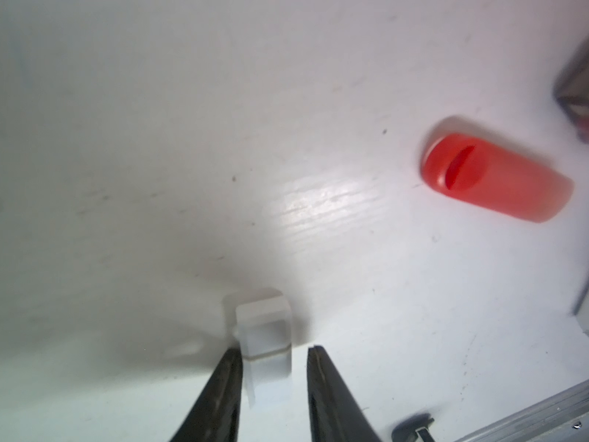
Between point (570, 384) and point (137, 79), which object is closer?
point (137, 79)

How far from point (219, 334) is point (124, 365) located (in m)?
0.032

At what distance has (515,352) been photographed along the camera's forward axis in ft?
0.539

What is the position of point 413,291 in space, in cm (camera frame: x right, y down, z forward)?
(4.6, 2.6, 10.0)

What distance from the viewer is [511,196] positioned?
0.261 feet

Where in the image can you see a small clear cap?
(262,329)

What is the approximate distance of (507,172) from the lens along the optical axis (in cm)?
7.5

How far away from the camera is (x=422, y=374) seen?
144mm

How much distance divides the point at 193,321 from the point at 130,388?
0.120 feet

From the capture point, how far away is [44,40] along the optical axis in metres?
0.037

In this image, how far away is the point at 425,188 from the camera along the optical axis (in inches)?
2.94

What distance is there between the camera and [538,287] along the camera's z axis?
0.414 feet

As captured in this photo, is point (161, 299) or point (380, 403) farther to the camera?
point (380, 403)

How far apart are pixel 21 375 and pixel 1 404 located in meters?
0.015

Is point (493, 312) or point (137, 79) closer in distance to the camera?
point (137, 79)

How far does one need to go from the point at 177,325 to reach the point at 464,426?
268 millimetres

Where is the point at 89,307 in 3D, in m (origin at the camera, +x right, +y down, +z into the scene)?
(-0.056, 0.022, 0.064)

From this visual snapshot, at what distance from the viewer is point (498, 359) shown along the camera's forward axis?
0.163 meters
